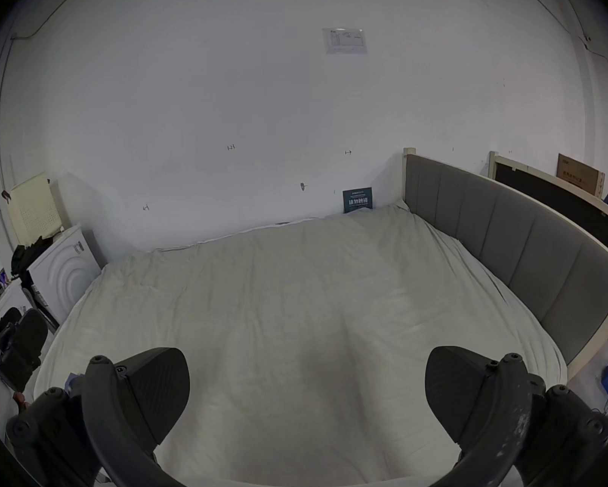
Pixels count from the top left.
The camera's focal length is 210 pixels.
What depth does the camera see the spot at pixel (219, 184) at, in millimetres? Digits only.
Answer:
1095
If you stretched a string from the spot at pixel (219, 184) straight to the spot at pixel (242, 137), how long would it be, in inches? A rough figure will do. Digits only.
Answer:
11
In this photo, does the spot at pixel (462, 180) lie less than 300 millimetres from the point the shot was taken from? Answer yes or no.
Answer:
No
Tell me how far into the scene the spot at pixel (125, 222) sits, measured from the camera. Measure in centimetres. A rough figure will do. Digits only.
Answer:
111
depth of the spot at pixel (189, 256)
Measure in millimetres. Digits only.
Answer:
1001
